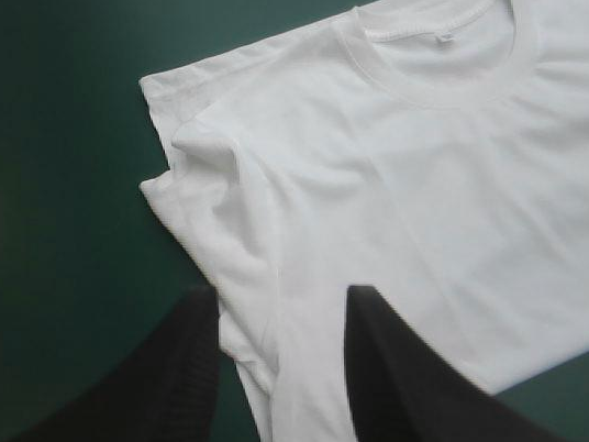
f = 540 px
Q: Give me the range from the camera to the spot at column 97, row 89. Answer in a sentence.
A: The camera is 458 mm from the spot at column 97, row 89.
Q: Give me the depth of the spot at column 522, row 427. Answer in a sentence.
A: It's 71 mm away.
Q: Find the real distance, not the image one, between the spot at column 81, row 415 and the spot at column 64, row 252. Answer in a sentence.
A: I'd say 373 mm.
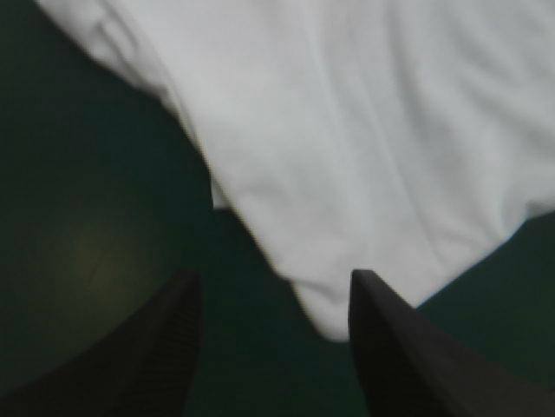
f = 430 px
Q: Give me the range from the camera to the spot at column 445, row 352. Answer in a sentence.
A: The camera is 77 mm from the spot at column 445, row 352.
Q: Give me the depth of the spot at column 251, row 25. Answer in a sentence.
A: It's 239 mm away.
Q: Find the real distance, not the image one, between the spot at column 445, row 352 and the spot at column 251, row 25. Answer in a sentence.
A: I'd say 206 mm.
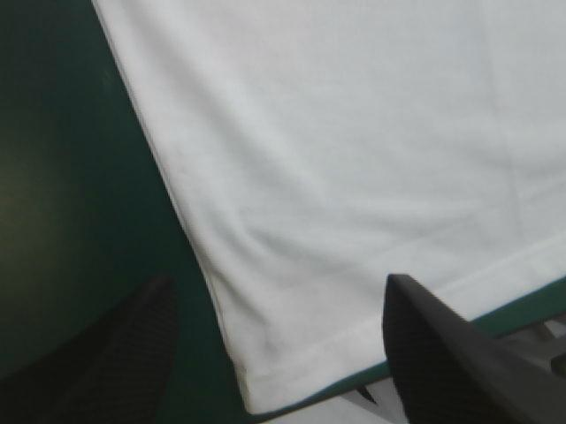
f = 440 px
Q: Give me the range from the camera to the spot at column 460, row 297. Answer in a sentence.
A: The camera is 232 mm from the spot at column 460, row 297.
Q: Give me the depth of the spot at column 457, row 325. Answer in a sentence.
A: It's 89 mm away.
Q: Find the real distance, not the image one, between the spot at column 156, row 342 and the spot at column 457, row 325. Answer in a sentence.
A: I'd say 66 mm.
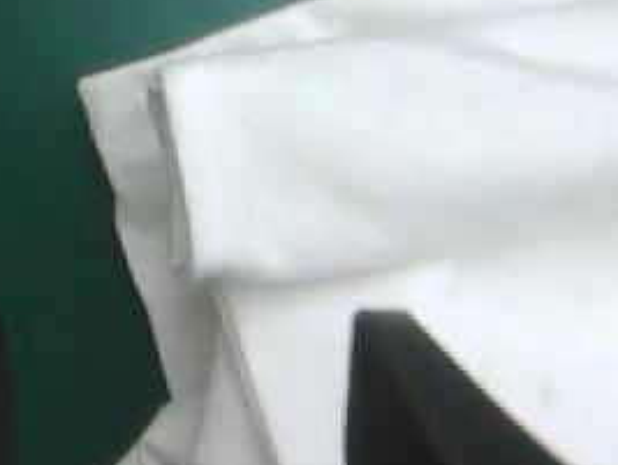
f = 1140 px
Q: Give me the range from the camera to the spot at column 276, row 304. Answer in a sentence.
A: The camera is 225 mm from the spot at column 276, row 304.
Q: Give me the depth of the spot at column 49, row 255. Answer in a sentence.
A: It's 228 mm away.
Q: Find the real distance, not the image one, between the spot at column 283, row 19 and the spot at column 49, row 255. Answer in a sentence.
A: I'd say 67 mm.
